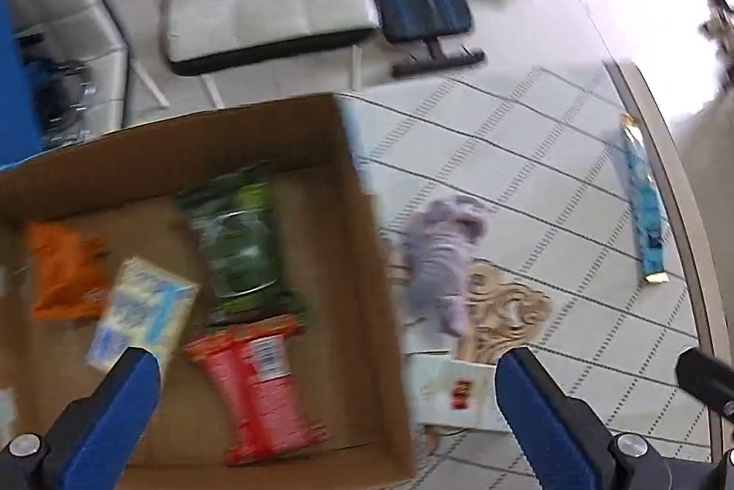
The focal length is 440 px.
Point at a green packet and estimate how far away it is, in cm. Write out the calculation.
Pixel: (242, 250)
Endpoints: (222, 175), (253, 321)
Size in the image = sqrt((253 - 222)**2 + (321 - 175)**2) = 149 px
Actual size ~ 11.5 cm
Distance from the camera = focal length * actual size / size in the image = 440 * 11.5 / 149 = 34.0 cm
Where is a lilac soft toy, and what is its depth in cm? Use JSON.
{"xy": [443, 254], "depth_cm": 33.6}
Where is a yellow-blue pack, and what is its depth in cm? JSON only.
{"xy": [140, 308], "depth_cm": 31.7}
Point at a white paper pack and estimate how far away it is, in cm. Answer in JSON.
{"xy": [457, 392], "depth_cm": 33.9}
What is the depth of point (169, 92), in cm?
124.6
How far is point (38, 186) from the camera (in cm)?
31.5
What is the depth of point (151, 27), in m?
1.31
